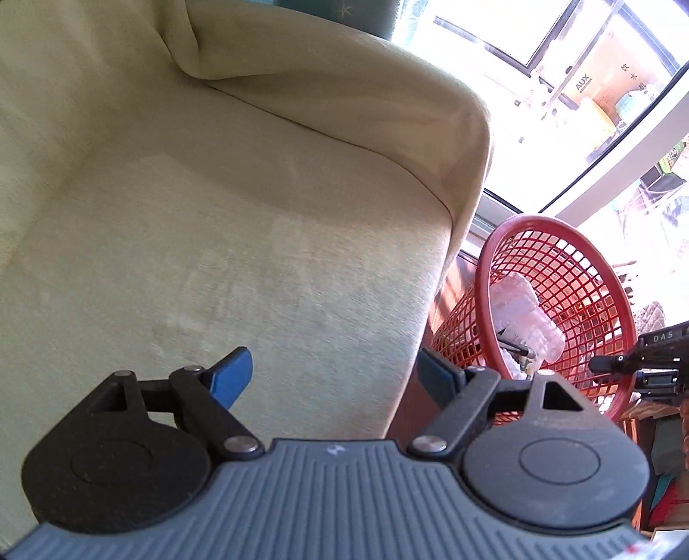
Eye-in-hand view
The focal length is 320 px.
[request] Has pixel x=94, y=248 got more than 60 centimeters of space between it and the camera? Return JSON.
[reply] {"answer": false}
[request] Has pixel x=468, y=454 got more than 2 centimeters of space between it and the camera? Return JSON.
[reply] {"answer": true}
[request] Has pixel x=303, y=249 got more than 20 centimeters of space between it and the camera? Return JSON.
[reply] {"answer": true}
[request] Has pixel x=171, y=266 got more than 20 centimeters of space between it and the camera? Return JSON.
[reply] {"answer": true}
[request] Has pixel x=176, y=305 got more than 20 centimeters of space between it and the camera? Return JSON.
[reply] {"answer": true}
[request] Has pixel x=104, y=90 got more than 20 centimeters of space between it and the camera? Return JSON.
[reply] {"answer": true}
